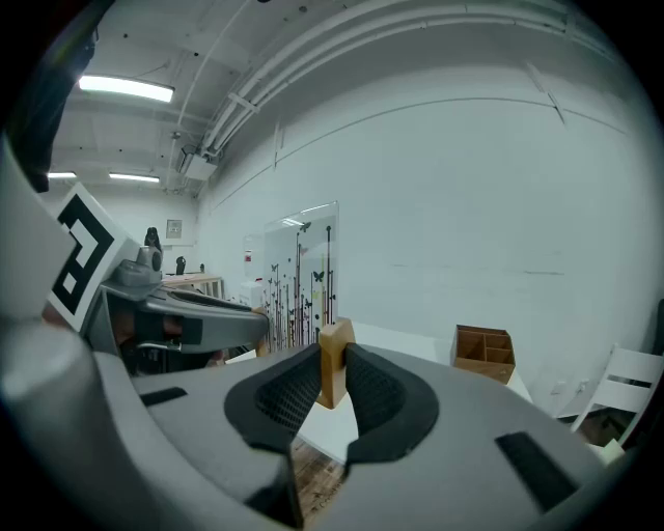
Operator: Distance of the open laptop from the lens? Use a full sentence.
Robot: There isn't an open laptop in this view.
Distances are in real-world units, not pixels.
Operator: How far from the spot at <229, 243> is the spot at <320, 300>? Use a full sentence.
Robot: The Euclidean distance from the spot at <320, 300> to the spot at <229, 243> measures 2720 millimeters.
Operator: Say how far the spot at <367, 173> is from the spot at <349, 403>. Use a full sentence.
Robot: The distance separating the spot at <367, 173> and the spot at <349, 403> is roughly 1165 millimeters.
